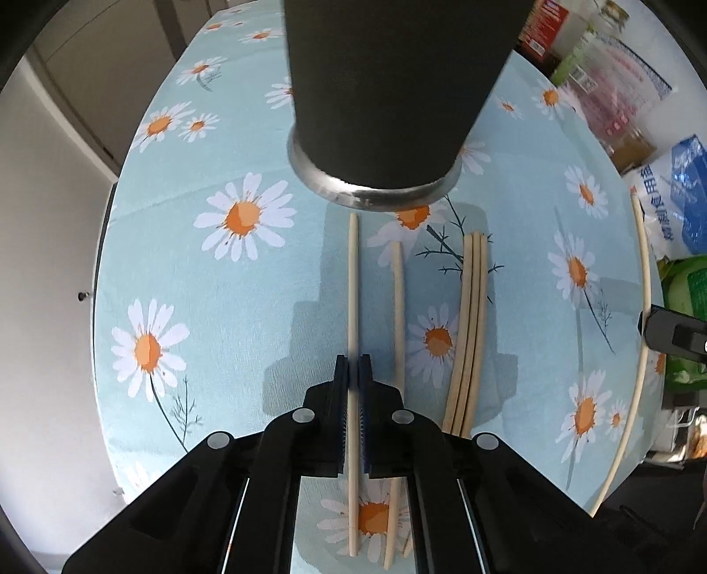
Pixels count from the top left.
[INFO] the daisy tablecloth at (186, 247) vs the black utensil cup at (389, 101) nearer camera: the black utensil cup
[INFO] closest between pixel (217, 118) and pixel (255, 228): pixel (255, 228)
[INFO] pixel (139, 332) rearward offset from pixel (342, 401): 3.7 centimeters
[INFO] pixel (309, 484) camera range: 11.3 centimeters
[INFO] camera range to pixel (288, 353): 12.9 centimeters
[INFO] the daisy tablecloth at (186, 247) / the black utensil cup at (389, 101) distance: 13.4 centimeters
[INFO] pixel (288, 353) → pixel (342, 401) length: 5.0 centimeters
